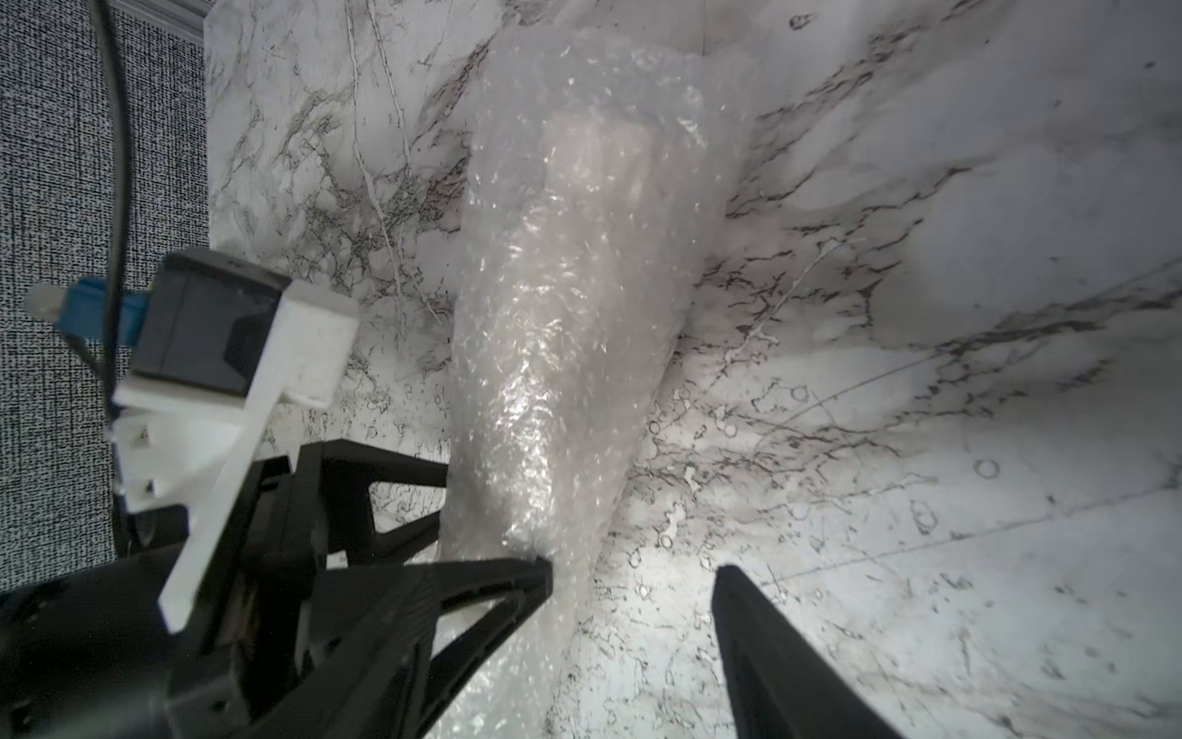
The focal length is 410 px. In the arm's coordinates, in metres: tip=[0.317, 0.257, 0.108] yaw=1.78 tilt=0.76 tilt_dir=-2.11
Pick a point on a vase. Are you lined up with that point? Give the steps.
Vase: pixel (602, 172)
Spot straight below the gripper: (709, 493)
Error right in the image ≈ -0.013 m
Error up in the image ≈ 0.106 m
Image right, in the arm's axes = (cos(yaw), sin(yaw)) = (cos(1.78), sin(1.78)) = (-0.208, 0.978)
Image up, in the arm's axes = (-sin(yaw), cos(yaw)) = (-0.978, -0.208)
Move = error right × image right + error up × image up = -0.013 × (-0.208, 0.978) + 0.106 × (-0.978, -0.208) = (-0.101, -0.035) m
Goal = tip + move = (0.317, 0.257) + (-0.101, -0.035) = (0.216, 0.222) m
Distance to move = √((-0.101)² + (-0.035)²) = 0.107 m
Lined up (within 0.02 m)? 0.107 ≥ 0.02, so no
